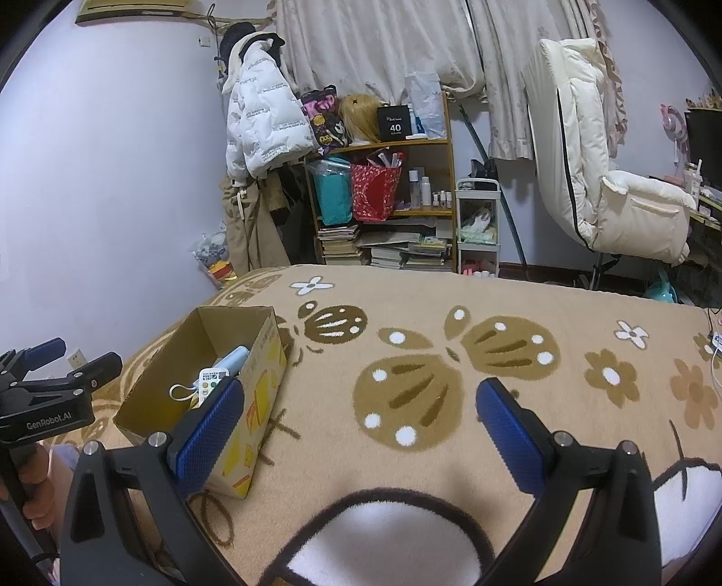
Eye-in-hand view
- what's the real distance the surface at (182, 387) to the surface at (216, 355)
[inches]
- Just about 4.5 inches.
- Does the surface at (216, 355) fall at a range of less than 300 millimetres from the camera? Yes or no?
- no
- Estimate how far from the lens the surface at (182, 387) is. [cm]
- 33.7 centimetres.
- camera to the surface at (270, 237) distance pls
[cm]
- Somewhere near 134.8 centimetres.
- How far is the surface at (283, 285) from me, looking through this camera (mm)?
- Depth: 679 millimetres.
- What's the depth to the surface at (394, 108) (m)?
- 0.990 metres.
